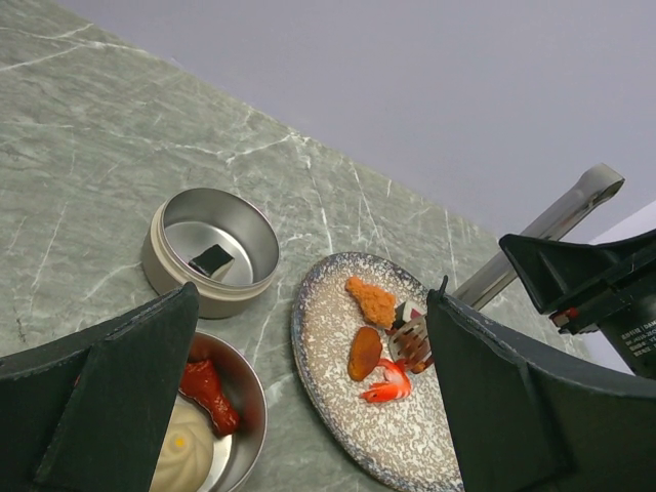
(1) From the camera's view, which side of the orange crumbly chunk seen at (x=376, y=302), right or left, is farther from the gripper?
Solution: right
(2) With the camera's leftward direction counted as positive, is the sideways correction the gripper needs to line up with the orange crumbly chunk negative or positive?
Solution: negative
